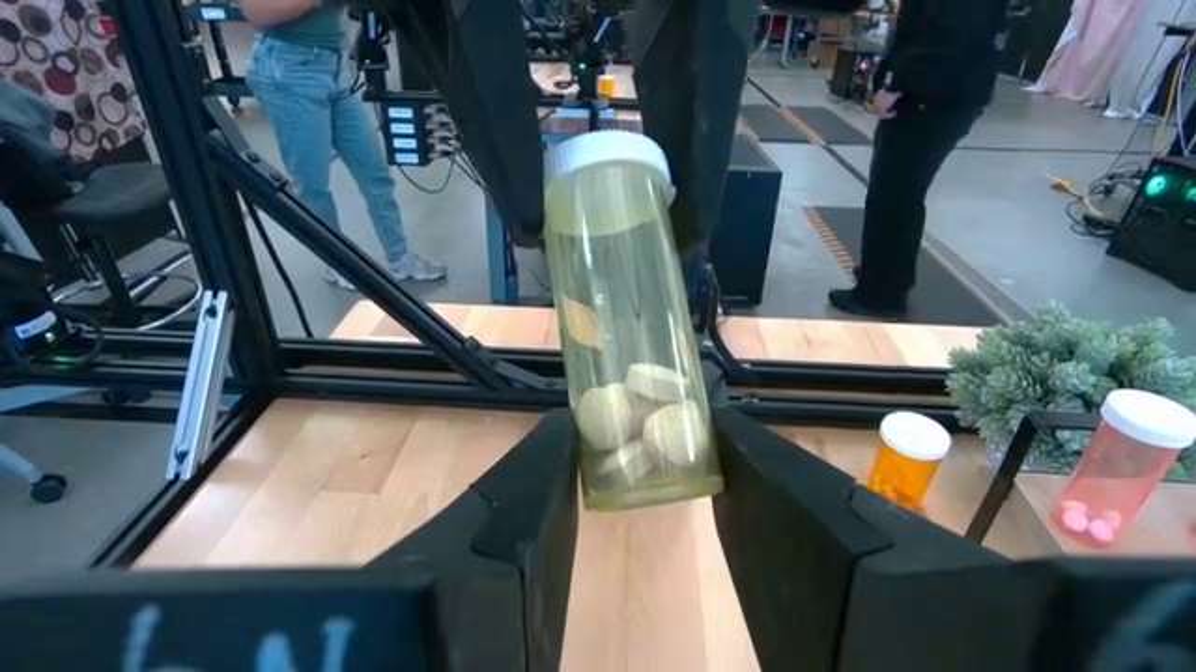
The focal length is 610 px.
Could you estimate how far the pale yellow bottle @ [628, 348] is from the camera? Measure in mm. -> 99
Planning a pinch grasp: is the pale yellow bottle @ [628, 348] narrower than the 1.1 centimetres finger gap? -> no
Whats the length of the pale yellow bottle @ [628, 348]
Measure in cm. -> 6
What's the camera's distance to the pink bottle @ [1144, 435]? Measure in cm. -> 21
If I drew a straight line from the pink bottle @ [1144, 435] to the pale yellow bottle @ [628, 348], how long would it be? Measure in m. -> 0.23
